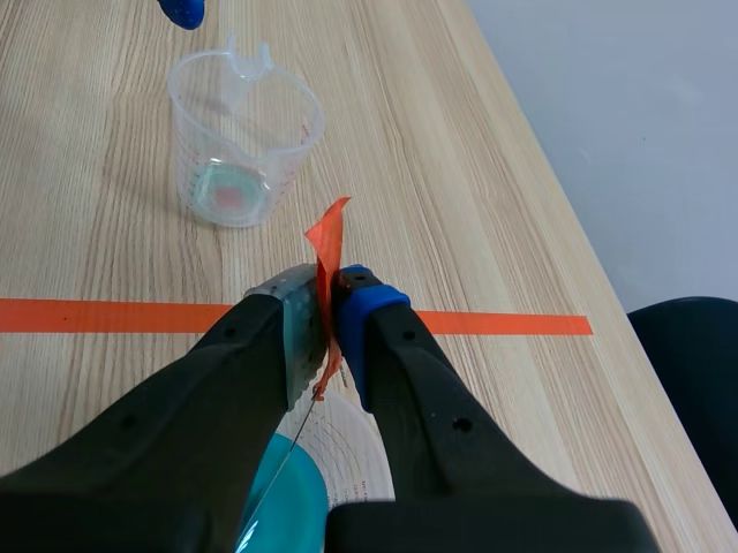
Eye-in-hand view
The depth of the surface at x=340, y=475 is 0.265 metres.
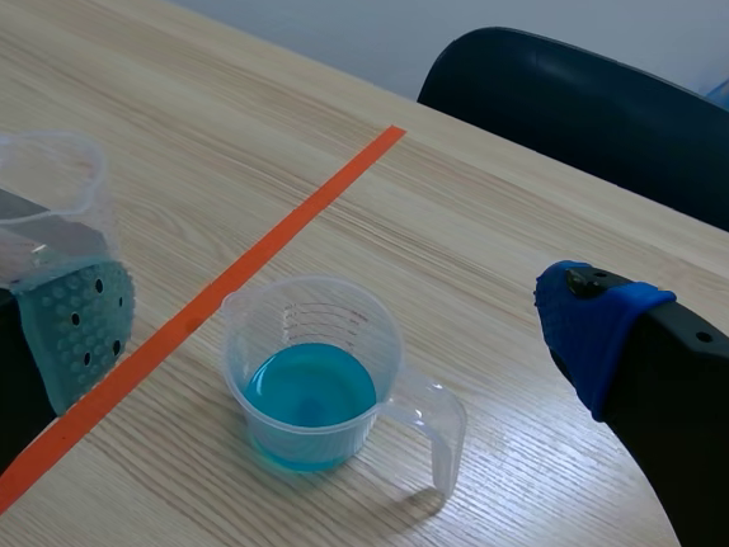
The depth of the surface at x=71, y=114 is 0.500 metres.
